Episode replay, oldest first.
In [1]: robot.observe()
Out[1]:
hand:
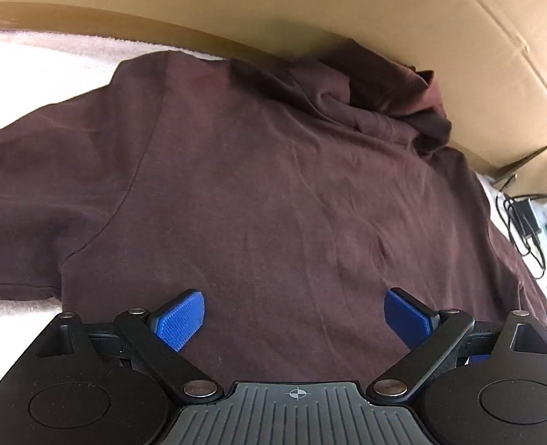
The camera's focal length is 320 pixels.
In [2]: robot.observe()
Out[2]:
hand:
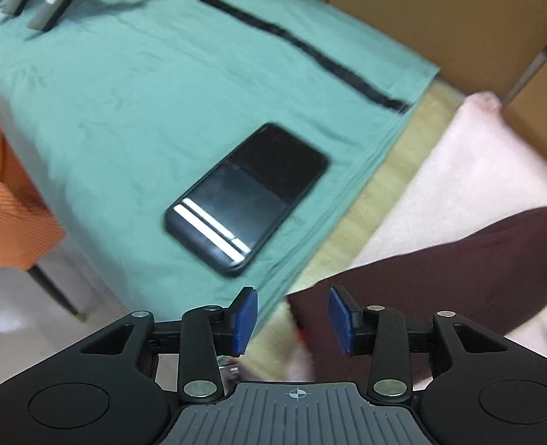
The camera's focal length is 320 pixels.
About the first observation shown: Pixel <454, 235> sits 0.27 meters from the camera.
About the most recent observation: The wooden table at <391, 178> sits 0.30 meters from the camera.
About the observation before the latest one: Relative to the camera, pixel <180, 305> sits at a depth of 0.12 meters.
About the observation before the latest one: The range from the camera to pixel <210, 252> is 0.16 meters.
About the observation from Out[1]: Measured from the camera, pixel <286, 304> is 0.16 meters away.
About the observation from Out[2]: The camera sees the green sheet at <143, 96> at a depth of 0.29 meters.
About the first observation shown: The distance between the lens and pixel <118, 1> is 0.17 meters.
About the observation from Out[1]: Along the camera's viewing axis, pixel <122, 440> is 0.04 meters out.
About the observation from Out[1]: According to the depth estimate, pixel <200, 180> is 0.17 meters from the camera.
